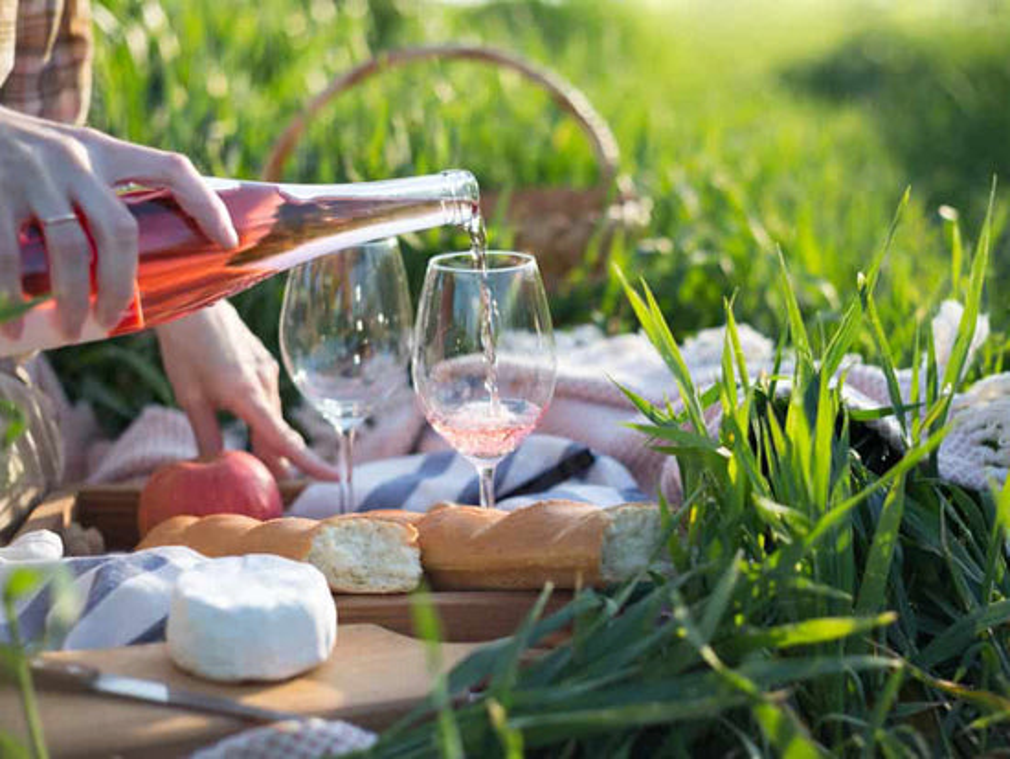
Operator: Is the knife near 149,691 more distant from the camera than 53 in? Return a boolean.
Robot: False
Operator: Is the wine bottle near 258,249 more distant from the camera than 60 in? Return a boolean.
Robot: False
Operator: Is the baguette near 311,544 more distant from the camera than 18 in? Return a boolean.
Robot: True
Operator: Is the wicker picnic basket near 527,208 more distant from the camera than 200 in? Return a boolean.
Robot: False
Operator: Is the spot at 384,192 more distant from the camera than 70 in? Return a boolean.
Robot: False
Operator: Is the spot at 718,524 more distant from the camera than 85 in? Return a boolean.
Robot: False
